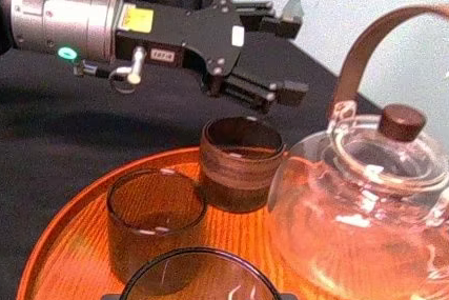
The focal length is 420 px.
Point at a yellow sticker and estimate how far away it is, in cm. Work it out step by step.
Pixel: (137, 19)
Edges: (122, 16), (151, 22)
Apparent span = √((151 − 122)² + (22 − 16)²) = 30 px
Actual span ≈ 2.2 cm
Depth = focal length × actual span ÷ apparent span = 420 × 2.2 ÷ 30 = 30.8 cm
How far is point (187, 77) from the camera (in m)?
0.582
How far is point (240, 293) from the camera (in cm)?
19.2
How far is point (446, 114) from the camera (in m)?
0.464
